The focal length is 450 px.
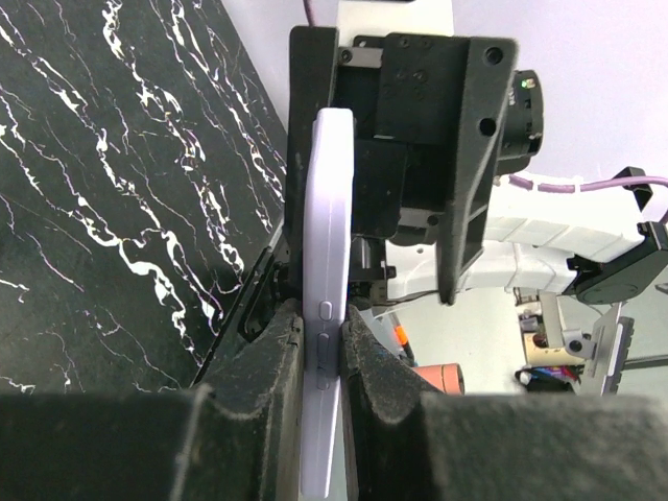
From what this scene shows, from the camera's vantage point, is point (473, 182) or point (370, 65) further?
point (370, 65)

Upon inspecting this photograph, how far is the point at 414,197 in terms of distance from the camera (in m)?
0.24

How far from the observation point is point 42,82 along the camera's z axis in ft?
1.06

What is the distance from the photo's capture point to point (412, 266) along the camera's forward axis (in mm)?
479

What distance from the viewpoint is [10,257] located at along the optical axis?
27.6cm

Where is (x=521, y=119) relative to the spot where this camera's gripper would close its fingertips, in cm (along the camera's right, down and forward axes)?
(12.1, -10.1, 13.3)

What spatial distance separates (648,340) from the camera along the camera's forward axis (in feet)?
9.18

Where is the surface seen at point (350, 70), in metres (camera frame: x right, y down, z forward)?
(0.008, -0.090, 0.227)

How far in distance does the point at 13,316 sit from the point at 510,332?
2.93 meters

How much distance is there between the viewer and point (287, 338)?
0.344 feet

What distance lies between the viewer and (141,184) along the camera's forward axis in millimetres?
391

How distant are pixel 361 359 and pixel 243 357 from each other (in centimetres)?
2.5

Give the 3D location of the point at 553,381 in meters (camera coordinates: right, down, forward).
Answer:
(1.310, 0.781, 2.676)

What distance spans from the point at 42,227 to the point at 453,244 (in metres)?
0.27

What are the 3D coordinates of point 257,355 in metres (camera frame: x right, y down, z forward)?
(-0.016, 0.022, 0.095)

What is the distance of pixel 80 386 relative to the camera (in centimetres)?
30.0

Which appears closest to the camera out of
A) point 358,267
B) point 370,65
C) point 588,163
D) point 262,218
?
point 370,65

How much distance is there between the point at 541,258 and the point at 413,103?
0.31 metres

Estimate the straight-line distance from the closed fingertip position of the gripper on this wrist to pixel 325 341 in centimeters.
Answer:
3.1

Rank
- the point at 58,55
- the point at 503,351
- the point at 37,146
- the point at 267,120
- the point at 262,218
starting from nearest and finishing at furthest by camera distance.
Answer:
the point at 37,146, the point at 58,55, the point at 262,218, the point at 267,120, the point at 503,351

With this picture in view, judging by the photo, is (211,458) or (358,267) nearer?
(211,458)

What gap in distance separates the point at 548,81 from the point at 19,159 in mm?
626

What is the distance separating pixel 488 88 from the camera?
0.20 meters

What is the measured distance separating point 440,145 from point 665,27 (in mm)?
543

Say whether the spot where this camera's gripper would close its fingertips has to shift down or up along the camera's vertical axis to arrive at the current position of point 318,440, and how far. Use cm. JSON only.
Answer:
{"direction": "down", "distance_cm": 3.0}

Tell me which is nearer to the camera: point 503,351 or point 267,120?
point 267,120

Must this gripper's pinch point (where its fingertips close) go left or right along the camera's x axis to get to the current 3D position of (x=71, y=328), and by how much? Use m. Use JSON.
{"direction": "left", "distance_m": 0.175}
